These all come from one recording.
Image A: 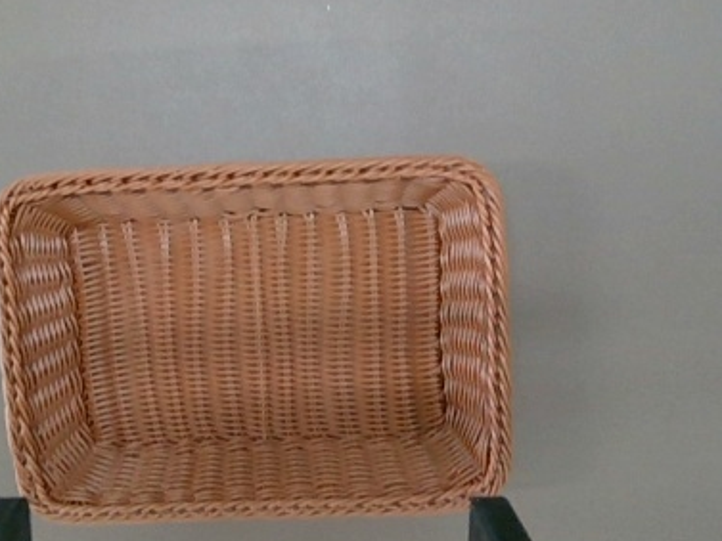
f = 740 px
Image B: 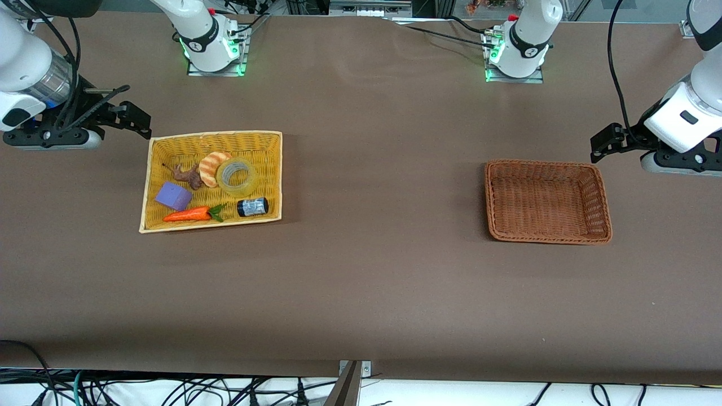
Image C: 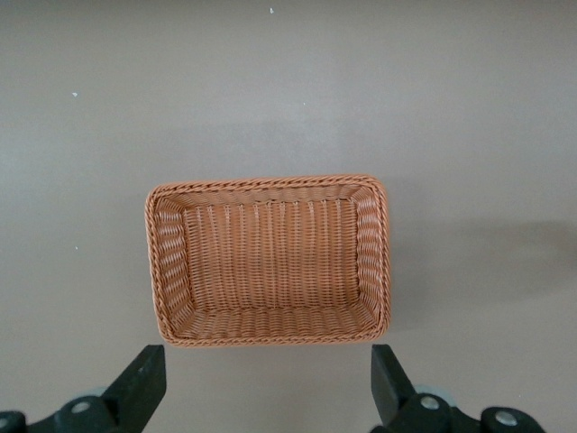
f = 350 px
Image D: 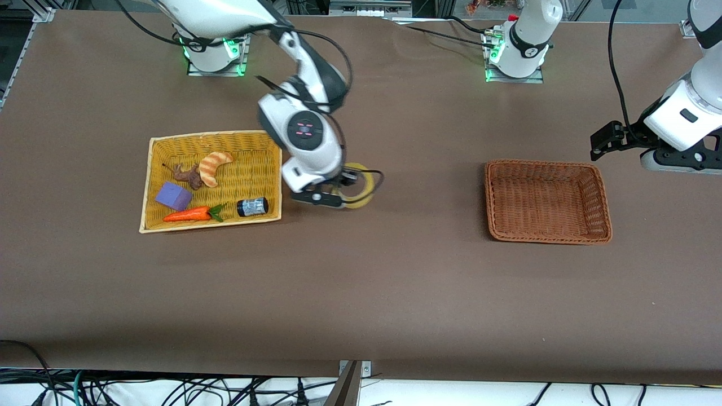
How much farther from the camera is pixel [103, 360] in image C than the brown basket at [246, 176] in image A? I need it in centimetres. 10.5
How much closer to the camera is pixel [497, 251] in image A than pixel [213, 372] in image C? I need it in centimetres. 9.0
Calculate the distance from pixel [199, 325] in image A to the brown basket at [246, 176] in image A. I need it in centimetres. 13.1
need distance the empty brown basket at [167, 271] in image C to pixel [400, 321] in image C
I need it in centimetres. 37.6
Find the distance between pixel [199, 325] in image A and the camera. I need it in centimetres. 55.0
